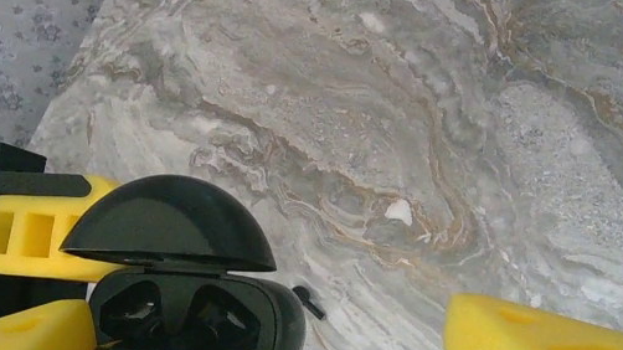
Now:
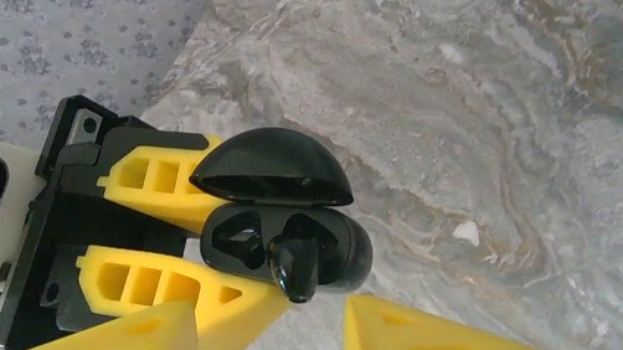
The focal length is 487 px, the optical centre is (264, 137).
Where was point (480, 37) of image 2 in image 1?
[401, 4]
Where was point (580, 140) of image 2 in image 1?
[505, 108]
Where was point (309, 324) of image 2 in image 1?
hidden
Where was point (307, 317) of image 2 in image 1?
hidden
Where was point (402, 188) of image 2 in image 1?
[331, 169]
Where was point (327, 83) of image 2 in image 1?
[246, 60]
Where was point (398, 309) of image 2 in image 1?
on the gripper
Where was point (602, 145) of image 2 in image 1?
[527, 112]
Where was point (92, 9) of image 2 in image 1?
out of view
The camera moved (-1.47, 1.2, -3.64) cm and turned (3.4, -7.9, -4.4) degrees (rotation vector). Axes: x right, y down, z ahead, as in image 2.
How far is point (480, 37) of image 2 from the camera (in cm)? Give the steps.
Match in image 1: (401, 4)
Lens distortion: small
With the camera's turn undone = (401, 4) rotated by (-3.4, 7.9, 4.4) degrees = (484, 42)
Shift in y = 42 - 37 = 5 px, too small to triangulate
Depth ≈ 45.6 cm
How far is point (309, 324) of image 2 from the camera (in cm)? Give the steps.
Match in image 1: hidden, so can't triangulate
Depth ≈ 42.6 cm
